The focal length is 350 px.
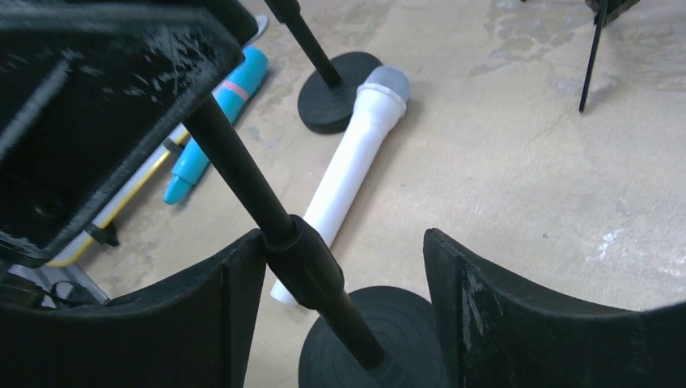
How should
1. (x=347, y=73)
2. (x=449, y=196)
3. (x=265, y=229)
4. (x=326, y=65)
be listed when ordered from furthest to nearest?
(x=347, y=73), (x=326, y=65), (x=449, y=196), (x=265, y=229)

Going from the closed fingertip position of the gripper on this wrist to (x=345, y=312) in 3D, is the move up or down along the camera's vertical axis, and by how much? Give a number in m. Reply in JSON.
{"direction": "down", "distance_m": 0.038}

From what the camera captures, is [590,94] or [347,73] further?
[347,73]

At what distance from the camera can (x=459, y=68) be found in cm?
34.2

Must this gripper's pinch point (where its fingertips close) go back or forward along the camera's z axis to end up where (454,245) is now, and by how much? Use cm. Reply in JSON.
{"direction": "back", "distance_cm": 2.8}

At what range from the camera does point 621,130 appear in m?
0.247

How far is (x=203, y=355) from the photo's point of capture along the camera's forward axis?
8.4 cm

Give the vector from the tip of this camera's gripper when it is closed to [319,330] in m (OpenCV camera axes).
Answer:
(-0.021, 0.082, 0.113)

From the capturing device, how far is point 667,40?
0.861 ft

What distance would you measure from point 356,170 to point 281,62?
10.59 inches

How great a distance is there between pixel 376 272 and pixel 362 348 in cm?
9.6

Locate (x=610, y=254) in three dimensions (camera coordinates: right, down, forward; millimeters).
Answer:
(163, 34, 217)

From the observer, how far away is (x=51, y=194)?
0.097 metres

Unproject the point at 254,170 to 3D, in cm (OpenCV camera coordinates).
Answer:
(-3.2, -1.0, 11.7)

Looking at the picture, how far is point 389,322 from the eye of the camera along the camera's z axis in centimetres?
24.3

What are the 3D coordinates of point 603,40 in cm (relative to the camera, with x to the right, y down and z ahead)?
(20.9, -13.1, 28.6)

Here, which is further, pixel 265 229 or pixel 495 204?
pixel 495 204

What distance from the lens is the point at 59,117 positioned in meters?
0.084

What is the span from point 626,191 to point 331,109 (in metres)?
0.264

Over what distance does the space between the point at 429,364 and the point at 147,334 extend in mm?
195

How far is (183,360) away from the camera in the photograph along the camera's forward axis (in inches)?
2.89

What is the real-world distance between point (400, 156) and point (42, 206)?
0.268 metres

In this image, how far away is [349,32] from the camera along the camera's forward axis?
1.494 feet

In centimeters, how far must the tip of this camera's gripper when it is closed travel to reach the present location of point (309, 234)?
1.7

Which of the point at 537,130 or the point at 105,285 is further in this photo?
the point at 105,285

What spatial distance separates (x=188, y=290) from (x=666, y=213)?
0.267m

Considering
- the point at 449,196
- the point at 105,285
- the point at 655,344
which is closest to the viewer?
the point at 655,344
